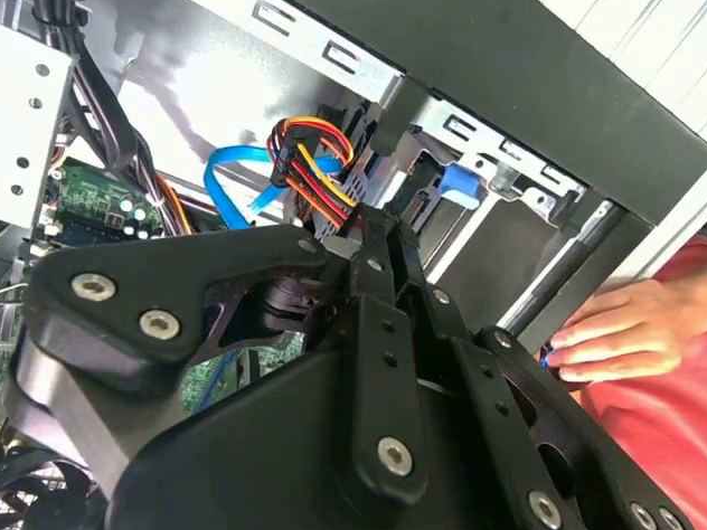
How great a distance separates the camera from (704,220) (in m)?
0.440

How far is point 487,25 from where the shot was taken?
0.434ft

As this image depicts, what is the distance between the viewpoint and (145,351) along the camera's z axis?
6.4 cm

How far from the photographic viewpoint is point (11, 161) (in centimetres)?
13.5

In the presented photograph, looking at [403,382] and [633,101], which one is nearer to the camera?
[403,382]

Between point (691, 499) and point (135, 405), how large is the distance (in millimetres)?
782

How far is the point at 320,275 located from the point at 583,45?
11.3cm

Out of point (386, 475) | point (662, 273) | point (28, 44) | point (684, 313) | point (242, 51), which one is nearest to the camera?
point (386, 475)

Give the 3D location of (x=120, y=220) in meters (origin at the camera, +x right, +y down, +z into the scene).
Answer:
(-0.157, -0.030, 0.296)

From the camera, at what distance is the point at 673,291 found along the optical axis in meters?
0.468

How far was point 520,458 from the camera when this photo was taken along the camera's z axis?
0.239 ft

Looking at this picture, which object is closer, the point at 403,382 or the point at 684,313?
the point at 403,382

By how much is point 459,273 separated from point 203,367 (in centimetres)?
24.6

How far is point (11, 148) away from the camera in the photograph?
133 mm

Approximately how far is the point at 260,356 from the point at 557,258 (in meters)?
0.277

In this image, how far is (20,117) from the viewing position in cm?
12.9

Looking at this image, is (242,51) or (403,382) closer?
(403,382)

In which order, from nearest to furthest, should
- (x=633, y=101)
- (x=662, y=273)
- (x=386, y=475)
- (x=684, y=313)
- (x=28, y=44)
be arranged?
(x=386, y=475), (x=28, y=44), (x=633, y=101), (x=684, y=313), (x=662, y=273)

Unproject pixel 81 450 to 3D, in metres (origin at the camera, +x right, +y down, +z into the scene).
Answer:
(-0.041, 0.028, 0.065)

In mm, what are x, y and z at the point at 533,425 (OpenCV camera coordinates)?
(41, 37, 102)

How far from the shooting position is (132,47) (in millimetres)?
213

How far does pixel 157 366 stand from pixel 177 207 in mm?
206
